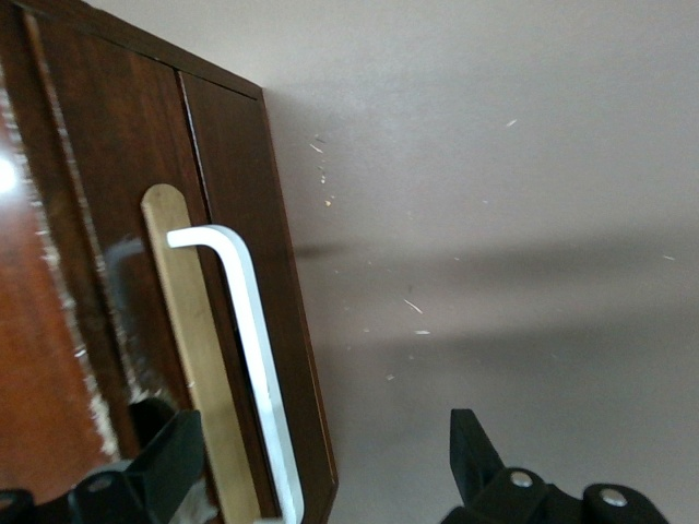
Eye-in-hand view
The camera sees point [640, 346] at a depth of 30 cm.
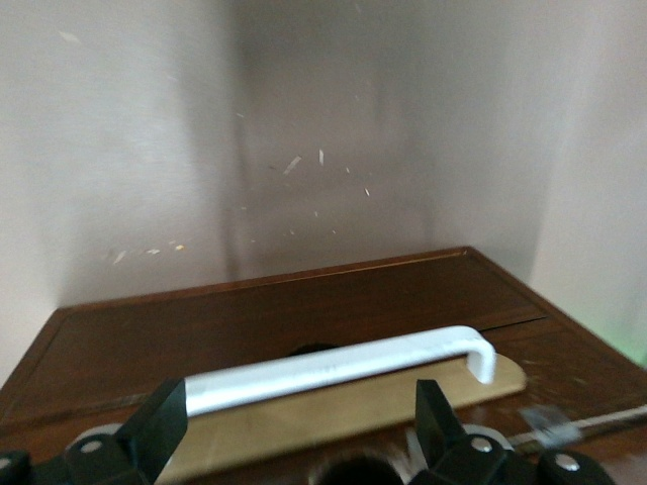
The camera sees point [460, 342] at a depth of 19 cm.
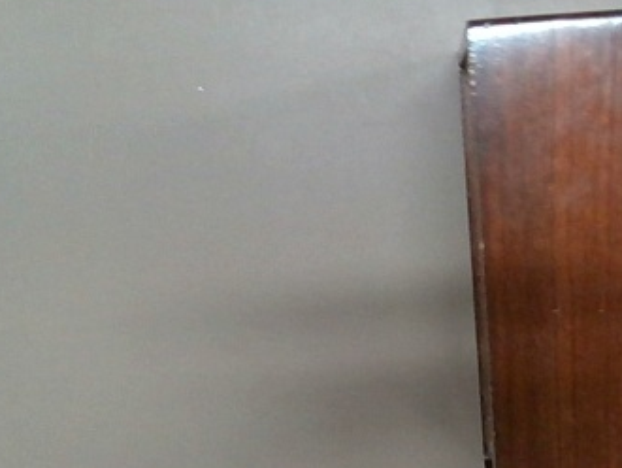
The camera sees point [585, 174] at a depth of 35 cm.
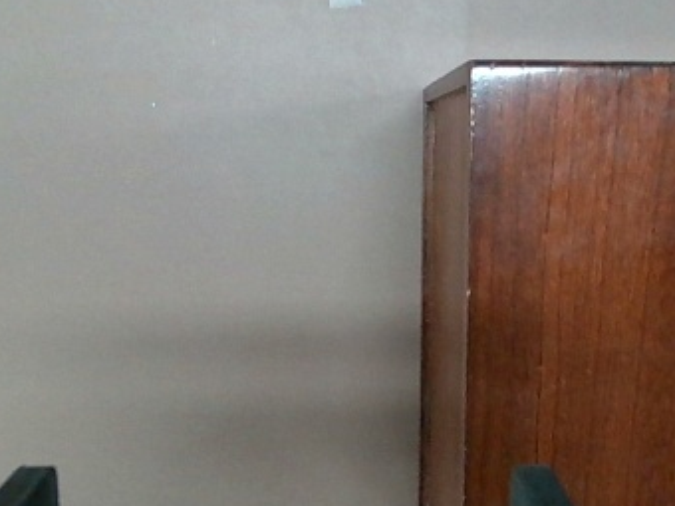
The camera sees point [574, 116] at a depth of 37 cm.
